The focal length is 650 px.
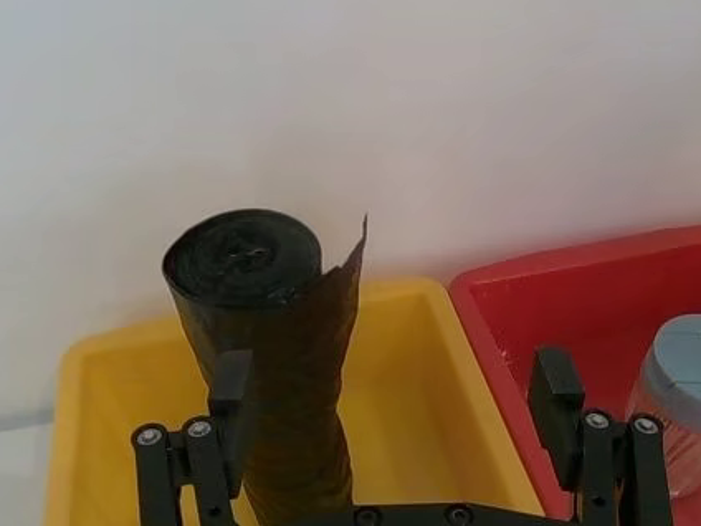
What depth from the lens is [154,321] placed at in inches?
14.05

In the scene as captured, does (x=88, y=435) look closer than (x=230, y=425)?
No

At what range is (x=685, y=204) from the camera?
15.93 inches

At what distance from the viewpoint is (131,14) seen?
0.270m

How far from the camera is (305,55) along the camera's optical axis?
0.294m

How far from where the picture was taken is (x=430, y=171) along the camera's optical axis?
35.0 centimetres

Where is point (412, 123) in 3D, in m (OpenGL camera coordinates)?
(0.031, 0.069, -0.328)

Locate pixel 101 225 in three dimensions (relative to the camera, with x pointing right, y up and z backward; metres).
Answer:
(-0.123, 0.018, -0.331)

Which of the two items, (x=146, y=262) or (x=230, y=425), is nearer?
(x=230, y=425)

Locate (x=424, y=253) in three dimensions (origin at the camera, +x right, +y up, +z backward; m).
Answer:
(0.044, 0.005, -0.388)

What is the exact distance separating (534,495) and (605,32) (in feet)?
0.731

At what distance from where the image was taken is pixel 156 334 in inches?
13.65

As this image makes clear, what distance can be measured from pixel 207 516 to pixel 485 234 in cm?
28.4

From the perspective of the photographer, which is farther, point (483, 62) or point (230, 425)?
point (483, 62)

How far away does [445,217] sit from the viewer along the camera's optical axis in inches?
14.69

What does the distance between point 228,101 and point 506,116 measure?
14.0 centimetres

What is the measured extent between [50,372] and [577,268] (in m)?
0.317

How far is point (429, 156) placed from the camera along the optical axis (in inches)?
13.53

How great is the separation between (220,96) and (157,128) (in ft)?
0.106

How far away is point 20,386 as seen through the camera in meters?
0.391

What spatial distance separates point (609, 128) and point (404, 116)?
0.393ft
